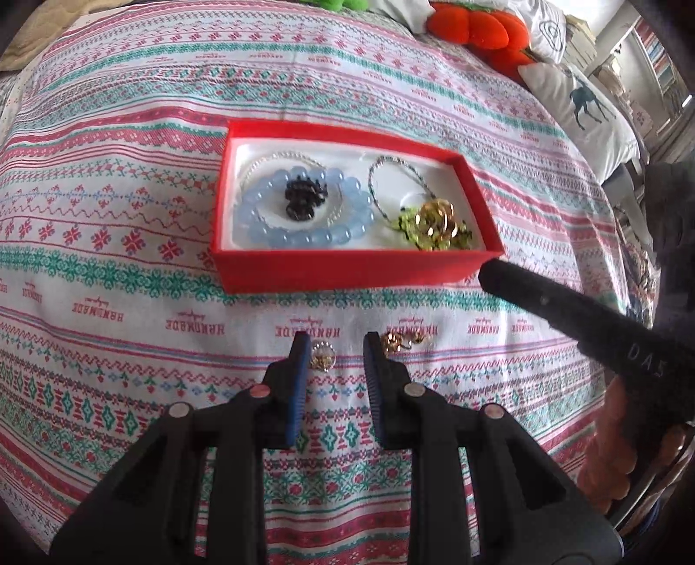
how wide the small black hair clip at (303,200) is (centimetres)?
approx. 2.3 cm

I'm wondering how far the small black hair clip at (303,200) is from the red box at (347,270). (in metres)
approx. 0.044 m

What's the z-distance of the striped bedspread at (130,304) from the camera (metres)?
approx. 0.124 m

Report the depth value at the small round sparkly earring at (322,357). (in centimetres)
approx. 15.4 cm

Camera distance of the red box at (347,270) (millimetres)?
approx. 140 mm

